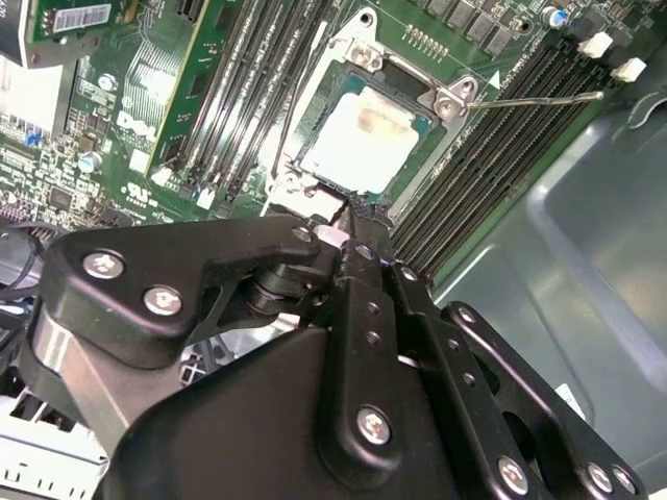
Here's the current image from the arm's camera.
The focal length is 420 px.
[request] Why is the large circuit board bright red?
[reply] The large circuit board isn't red; it is green.
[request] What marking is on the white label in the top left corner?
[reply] The white label has a barcode printed on it.
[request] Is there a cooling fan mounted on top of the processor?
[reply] No, the top of the processor is uncovered.
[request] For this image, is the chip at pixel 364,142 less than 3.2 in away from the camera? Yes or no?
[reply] No.
